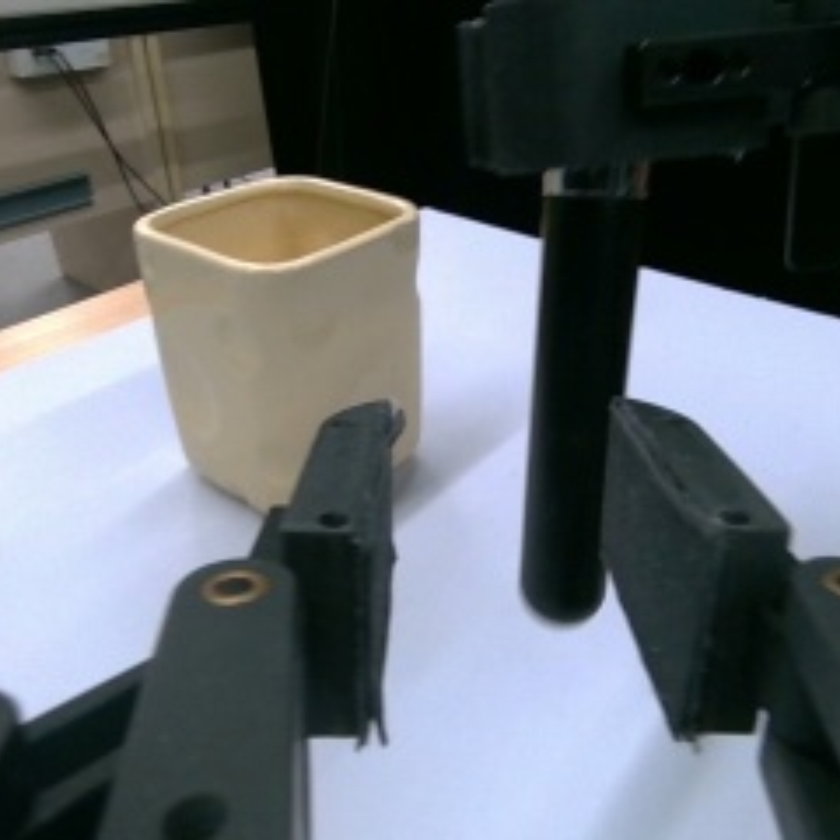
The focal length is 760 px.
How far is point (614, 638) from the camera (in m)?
0.251
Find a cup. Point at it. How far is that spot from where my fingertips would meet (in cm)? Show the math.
Where the fingertips would meet: pixel (489, 471), depth ≈ 11.4 cm
Cup: pixel (271, 288), depth ≈ 23.5 cm
Forward = object depth − fingertip depth = 23.5 − 11.4 = 12.1 cm
Right of the fingertips ≈ -5.7 cm
Down from the fingertips ≈ -4.8 cm
Total distance = √(forward² + right² + down²) = √(12.1² + (-5.7)² + (-4.8)²) = 14.2 cm
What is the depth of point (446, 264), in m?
0.520
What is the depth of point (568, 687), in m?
0.234
